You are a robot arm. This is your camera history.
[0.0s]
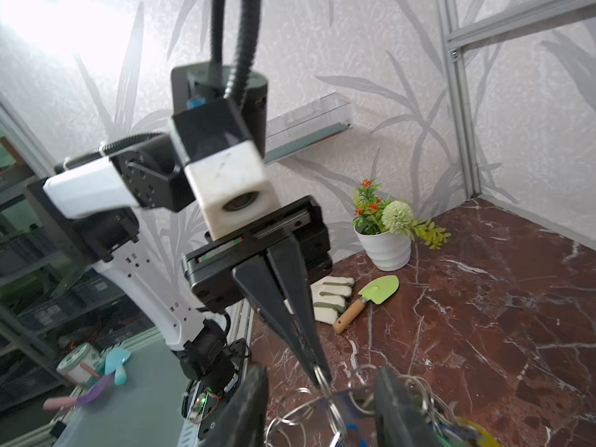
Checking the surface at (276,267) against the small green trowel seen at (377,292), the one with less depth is the surface at (276,267).
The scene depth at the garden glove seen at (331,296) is 0.625 metres.
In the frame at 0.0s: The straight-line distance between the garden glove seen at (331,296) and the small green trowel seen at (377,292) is 0.108 metres.
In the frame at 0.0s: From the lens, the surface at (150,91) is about 0.666 metres away.
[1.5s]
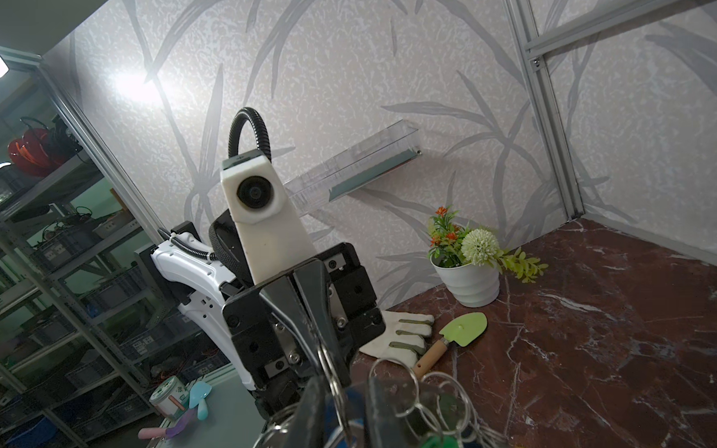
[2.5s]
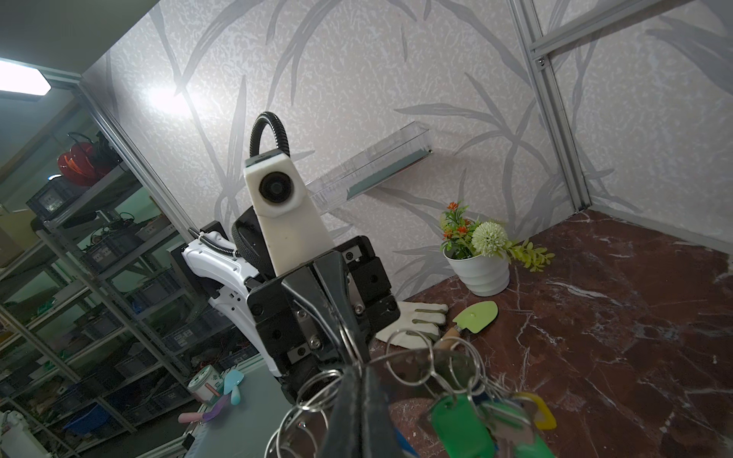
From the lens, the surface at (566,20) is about 0.514 metres away.
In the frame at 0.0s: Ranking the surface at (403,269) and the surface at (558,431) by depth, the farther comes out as the surface at (403,269).
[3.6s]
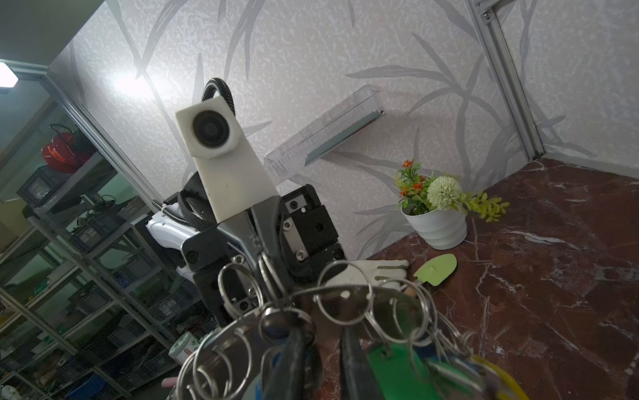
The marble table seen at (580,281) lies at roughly 0.362 metres from the camera.
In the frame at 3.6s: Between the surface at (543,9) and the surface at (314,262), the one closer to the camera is the surface at (314,262).
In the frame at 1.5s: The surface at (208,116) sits 0.688 metres from the camera.
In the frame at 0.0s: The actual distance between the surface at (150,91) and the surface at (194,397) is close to 0.661 metres.
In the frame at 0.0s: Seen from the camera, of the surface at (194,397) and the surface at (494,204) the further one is the surface at (494,204).
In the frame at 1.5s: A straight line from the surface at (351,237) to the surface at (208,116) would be 0.477 metres long.
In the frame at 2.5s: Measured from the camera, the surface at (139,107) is 0.707 metres away.
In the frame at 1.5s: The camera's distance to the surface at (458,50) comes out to 0.671 metres.
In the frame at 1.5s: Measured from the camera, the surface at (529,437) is 0.378 metres away.
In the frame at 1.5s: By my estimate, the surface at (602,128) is 0.596 metres from the camera.
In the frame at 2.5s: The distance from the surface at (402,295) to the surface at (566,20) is 0.734 metres.
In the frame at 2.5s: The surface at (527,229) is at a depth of 0.761 metres.
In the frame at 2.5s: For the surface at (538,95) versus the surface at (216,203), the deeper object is the surface at (216,203).
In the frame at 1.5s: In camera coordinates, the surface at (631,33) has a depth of 0.474 metres.
